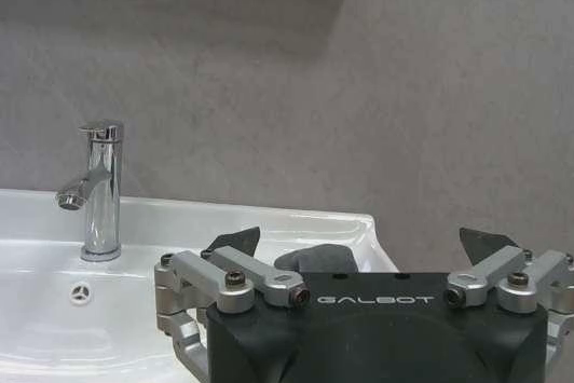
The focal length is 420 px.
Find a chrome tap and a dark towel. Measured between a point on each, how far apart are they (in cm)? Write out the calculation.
Chrome tap: at (100, 190), depth ≈ 56.2 cm
Dark towel: at (315, 257), depth ≈ 54.9 cm
Difference across the image ≈ 30.1 cm
Depth difference = 56.2 - 54.9 = 1.3 cm
Distance = sqrt(difference across the image^2 + depth difference^2) = sqrt(30.1^2 + 1.3^2) = 30.1 cm
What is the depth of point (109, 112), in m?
0.636
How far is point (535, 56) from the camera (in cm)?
76.1
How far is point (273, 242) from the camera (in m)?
0.657
